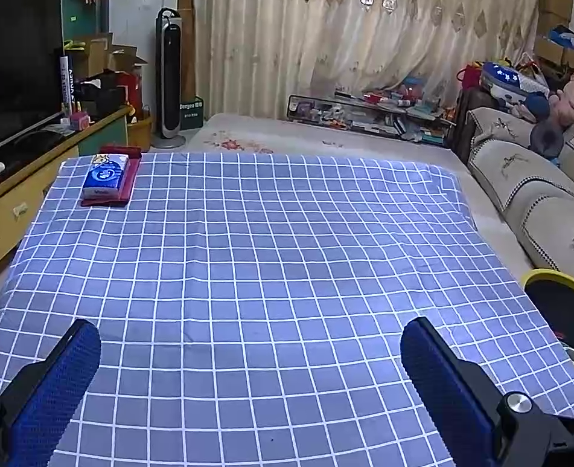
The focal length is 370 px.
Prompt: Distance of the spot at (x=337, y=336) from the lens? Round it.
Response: roughly 33cm

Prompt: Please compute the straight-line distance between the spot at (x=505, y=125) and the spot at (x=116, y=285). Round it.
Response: roughly 237cm

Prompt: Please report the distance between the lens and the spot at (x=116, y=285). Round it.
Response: roughly 35cm

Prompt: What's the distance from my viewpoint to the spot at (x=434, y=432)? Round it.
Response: roughly 25cm

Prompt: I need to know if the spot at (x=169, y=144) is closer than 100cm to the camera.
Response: nope

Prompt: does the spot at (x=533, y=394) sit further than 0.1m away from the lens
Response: yep

